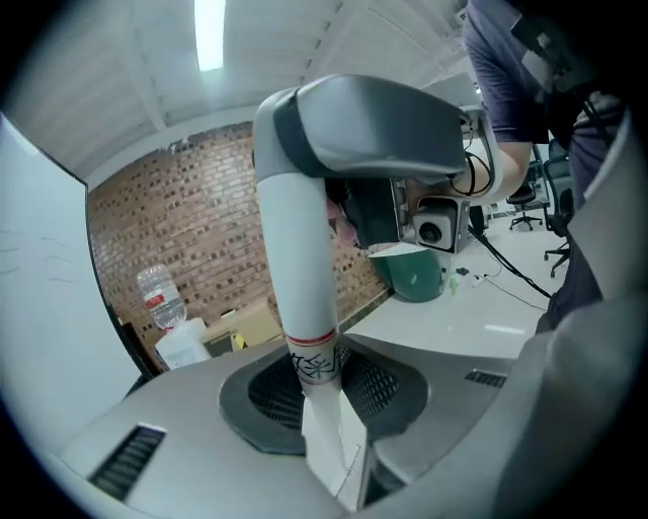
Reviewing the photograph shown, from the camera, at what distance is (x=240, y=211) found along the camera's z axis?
118.2 centimetres

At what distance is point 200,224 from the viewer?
1.050 metres

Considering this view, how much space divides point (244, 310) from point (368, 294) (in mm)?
1271

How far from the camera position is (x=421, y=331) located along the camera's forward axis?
1.037 metres

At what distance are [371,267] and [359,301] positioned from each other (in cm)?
41.0

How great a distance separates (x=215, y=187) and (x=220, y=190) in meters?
0.055

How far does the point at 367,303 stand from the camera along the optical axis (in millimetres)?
1635

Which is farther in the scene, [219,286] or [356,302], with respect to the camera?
[356,302]

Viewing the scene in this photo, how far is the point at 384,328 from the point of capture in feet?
4.223

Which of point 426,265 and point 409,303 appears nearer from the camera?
point 426,265

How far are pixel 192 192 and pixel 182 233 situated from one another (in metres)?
0.360

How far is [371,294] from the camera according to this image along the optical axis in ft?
5.460

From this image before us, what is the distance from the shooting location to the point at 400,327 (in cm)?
120.1

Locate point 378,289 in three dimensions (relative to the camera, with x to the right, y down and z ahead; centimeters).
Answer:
(71.2, 43.4, 171.1)

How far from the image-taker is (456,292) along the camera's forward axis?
1.216 meters

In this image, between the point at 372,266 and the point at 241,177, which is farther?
the point at 372,266

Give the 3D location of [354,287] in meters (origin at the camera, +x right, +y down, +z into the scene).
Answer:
(0.394, 0.370, 1.583)
